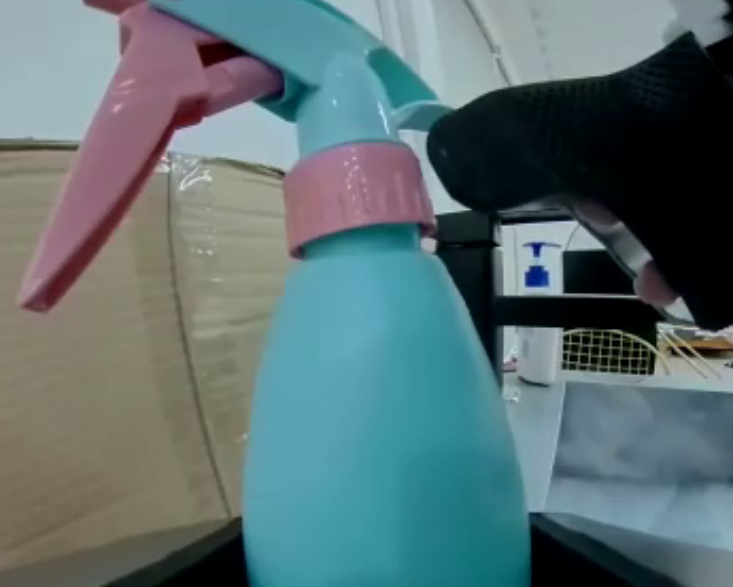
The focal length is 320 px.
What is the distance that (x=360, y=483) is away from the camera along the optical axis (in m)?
0.05

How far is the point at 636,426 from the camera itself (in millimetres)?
309

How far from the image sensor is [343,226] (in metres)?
0.07

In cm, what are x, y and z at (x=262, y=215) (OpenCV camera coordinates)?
(-6.4, -4.9, 19.8)

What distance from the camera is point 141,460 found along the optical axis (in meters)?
0.12

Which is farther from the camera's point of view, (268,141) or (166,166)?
(268,141)

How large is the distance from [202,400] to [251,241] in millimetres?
95

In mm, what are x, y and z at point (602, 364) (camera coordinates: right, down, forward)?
(950, 252, 1078)

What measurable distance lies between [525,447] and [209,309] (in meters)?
0.25

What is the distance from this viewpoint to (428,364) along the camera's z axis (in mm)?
62

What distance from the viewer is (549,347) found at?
361 millimetres

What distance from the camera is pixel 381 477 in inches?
2.08

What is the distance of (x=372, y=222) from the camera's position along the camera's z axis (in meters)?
0.07

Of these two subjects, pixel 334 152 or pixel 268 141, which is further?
pixel 268 141

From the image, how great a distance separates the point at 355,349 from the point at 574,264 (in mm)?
1470

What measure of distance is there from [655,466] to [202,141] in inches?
22.74

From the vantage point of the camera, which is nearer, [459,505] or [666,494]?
[459,505]

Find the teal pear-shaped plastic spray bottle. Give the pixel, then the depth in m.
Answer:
(389, 500), 0.052 m
